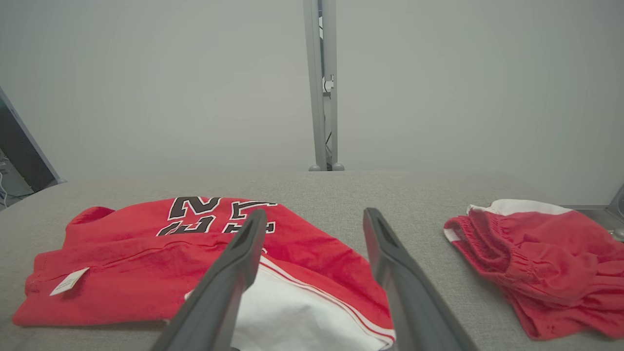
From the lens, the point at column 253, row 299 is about 7 inches away.
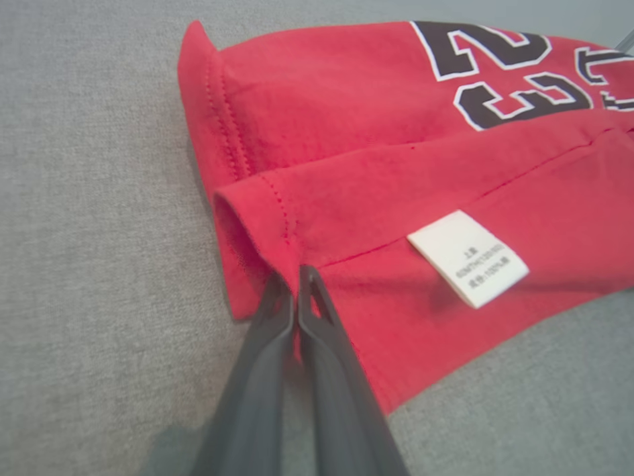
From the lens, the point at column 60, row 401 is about 3 inches away.
